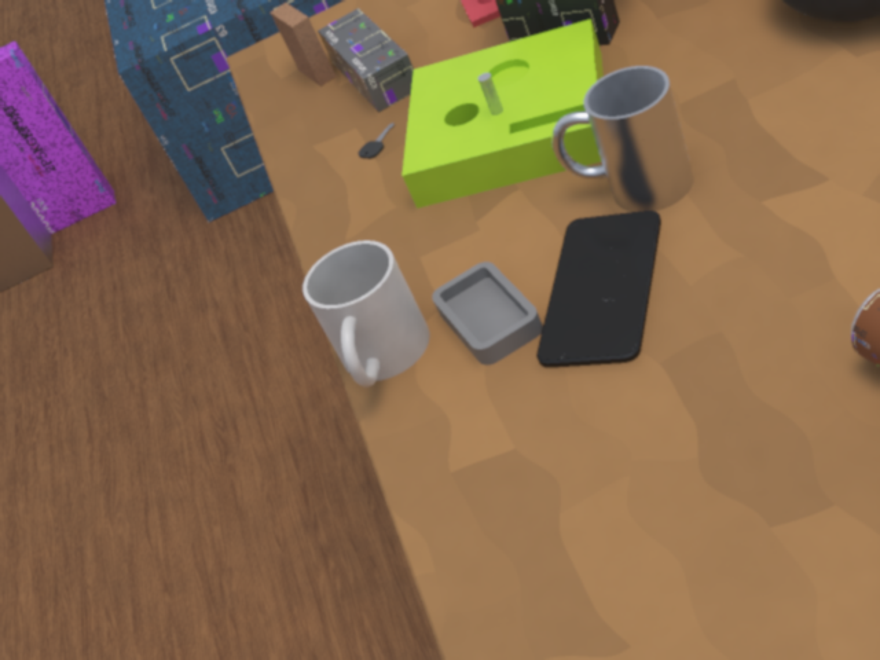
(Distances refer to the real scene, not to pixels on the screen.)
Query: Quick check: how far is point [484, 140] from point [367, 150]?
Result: about 16 centimetres
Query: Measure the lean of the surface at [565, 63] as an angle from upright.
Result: about 90 deg
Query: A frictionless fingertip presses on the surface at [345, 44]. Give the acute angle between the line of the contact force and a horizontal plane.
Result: about 89 deg
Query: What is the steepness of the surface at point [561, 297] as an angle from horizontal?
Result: about 0 deg
